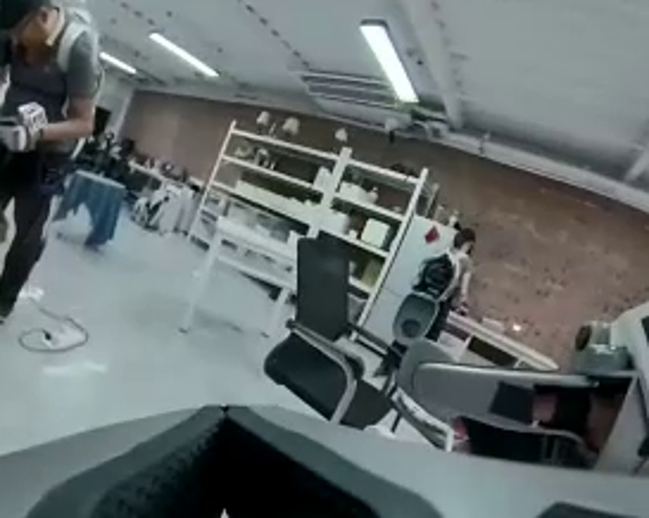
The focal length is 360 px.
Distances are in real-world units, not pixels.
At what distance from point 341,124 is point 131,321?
12.327 ft

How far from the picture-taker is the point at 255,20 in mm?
3507

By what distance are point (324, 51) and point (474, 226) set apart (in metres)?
2.678

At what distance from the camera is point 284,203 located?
466.2 cm

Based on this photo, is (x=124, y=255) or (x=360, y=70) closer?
(x=124, y=255)

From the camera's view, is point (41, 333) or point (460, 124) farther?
point (460, 124)

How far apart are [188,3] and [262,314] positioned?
12.127 feet

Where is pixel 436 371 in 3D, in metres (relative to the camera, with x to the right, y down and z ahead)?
(0.070, 0.069, 0.223)

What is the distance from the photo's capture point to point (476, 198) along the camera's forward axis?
166.28 inches

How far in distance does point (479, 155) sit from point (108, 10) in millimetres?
5263

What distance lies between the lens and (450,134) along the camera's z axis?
4.217 m

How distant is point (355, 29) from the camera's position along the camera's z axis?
3215mm

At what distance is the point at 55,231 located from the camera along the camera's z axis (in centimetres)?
285.4

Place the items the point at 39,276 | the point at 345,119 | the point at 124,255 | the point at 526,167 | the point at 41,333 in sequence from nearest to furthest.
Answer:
the point at 41,333, the point at 39,276, the point at 124,255, the point at 526,167, the point at 345,119

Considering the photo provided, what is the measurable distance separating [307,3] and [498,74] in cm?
188.7

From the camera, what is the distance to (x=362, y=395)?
1582 mm

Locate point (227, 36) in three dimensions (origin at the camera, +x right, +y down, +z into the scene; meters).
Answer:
(-1.171, -2.987, 4.152)

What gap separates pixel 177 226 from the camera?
5.463 metres

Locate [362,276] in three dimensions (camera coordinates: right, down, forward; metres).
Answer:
(0.447, 0.209, 4.315)

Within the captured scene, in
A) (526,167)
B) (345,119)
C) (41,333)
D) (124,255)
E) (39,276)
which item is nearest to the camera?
(41,333)

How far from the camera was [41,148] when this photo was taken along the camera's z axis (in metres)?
1.166

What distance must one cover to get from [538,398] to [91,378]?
1.780m
